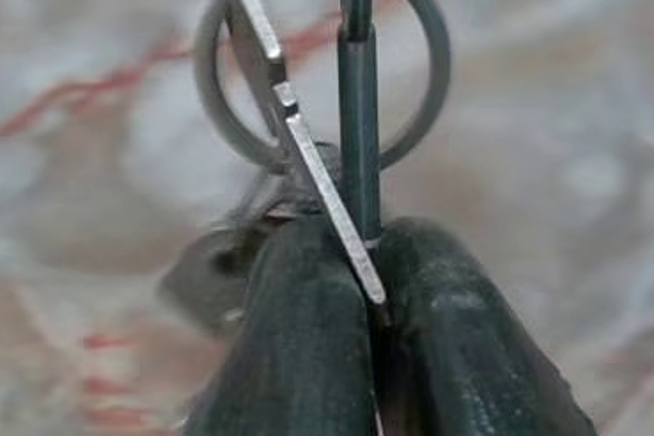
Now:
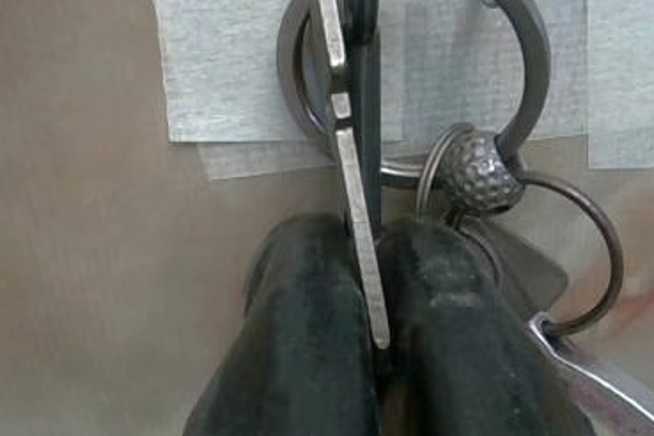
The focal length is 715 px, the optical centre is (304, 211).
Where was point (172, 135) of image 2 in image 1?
out of view
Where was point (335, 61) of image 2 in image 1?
moved
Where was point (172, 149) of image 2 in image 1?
out of view
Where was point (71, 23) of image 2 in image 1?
out of view
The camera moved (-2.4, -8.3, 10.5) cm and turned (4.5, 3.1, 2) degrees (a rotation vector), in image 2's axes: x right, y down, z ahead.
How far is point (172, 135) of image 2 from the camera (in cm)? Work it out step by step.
Match in image 1: out of view, so can't triangulate
Depth ≈ 9.9 cm
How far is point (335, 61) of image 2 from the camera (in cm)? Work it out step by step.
Match in image 1: it moved, so can't triangulate
Depth ≈ 9.4 cm
